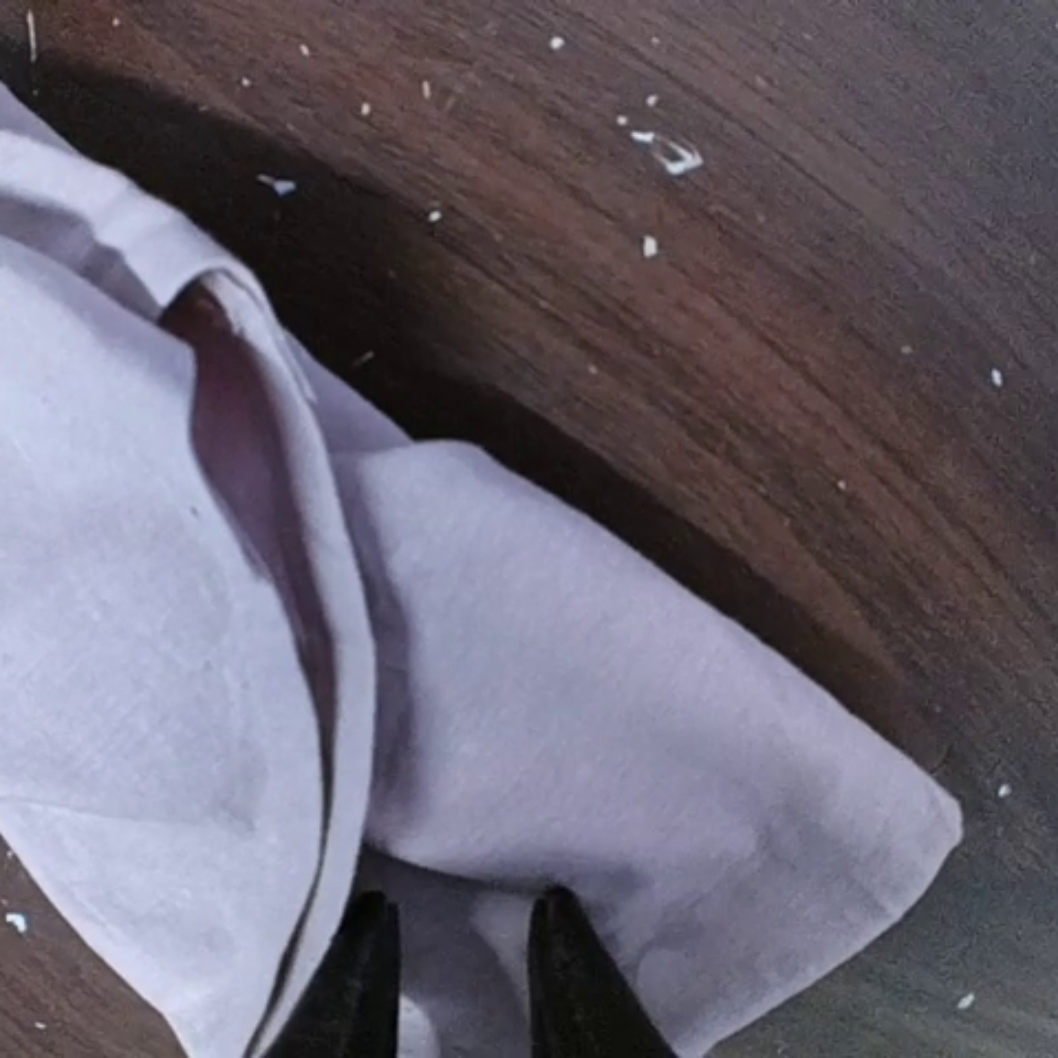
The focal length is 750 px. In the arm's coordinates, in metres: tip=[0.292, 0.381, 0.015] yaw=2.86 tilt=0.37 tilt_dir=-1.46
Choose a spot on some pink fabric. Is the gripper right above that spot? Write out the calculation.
Pink fabric: pixel (278, 649)
Where the gripper would land: (465, 927)
Gap right in the image ≈ -0.020 m
Gap up in the image ≈ 0.041 m
Image right, in the arm's axes = (cos(yaw), sin(yaw)) = (cos(2.86), sin(2.86)) = (-0.961, 0.278)
Image up, in the arm's axes = (-sin(yaw), cos(yaw)) = (-0.278, -0.961)
Move = gap right × image right + gap up × image up = -0.020 × (-0.961, 0.278) + 0.041 × (-0.278, -0.961) = (0.008, -0.045) m
Goal = tip + move = (0.292, 0.381) + (0.008, -0.045) = (0.300, 0.336) m
Length of the move = √(0.008² + (-0.045)²) = 0.046 m
Lined up (within 0.02 m)? 0.046 ≥ 0.02, so no
